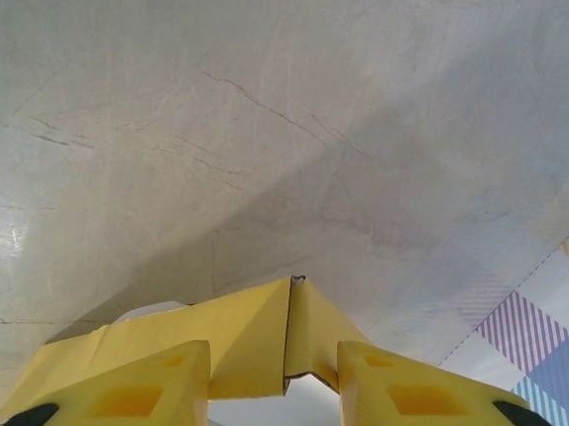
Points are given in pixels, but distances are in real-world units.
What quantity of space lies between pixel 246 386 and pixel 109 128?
0.093 m

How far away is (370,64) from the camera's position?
17.4cm

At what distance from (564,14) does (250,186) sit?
0.215 metres

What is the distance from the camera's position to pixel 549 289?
0.600m

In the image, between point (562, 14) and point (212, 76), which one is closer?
point (212, 76)

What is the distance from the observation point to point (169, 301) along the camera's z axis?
19.1 centimetres

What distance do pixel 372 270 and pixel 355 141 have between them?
123mm

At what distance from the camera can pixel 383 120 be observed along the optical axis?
0.655 ft

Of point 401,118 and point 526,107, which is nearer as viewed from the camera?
point 401,118

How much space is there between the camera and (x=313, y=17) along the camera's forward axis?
145 millimetres

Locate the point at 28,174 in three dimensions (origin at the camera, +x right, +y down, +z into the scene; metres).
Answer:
(-0.083, -0.012, 0.121)

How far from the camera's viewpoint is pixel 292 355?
0.093 meters

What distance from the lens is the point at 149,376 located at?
0.228 feet

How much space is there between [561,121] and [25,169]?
36.7cm

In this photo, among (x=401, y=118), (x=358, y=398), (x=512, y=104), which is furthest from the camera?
(x=512, y=104)

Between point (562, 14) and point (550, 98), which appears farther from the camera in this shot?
point (550, 98)

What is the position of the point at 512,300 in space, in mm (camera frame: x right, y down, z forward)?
(359, 138, 620)

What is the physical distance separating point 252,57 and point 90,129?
0.202ft

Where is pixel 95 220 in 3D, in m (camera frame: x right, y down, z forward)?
(-0.071, 0.003, 0.144)

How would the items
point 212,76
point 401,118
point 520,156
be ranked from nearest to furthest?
point 212,76
point 401,118
point 520,156

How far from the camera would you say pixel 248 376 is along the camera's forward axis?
0.092m

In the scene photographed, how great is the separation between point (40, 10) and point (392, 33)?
13.4 cm

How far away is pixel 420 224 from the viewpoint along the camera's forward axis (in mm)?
287
